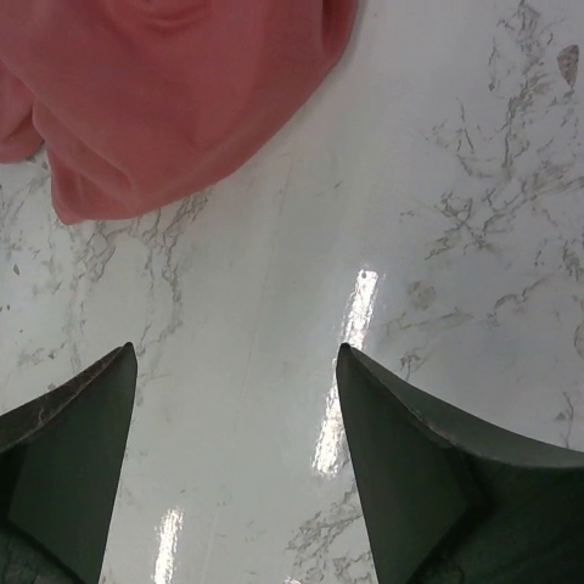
Q1. How far is the dusty salmon-red t-shirt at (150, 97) from the end of the gripper fingers in mm? Roughly is fine.
A1. About 162 mm from the dusty salmon-red t-shirt.

